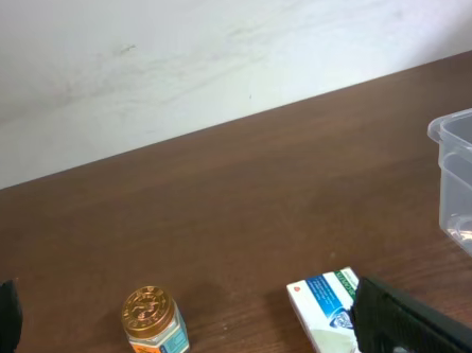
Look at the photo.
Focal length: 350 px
**Tell me the distance from the viewpoint to the box near column 321, row 295. Give it in m. Round it. Number only.**
0.25

**how far to the small gold-lidded jar from gripper tips in each direction
Give it in m. Round it. Number only. Positive means right and up and forward.**
[-0.02, -0.12, 0.09]

**From the wrist camera view, is the box near column 321, row 295 on the gripper's left side? Reply YES or NO.**
NO.

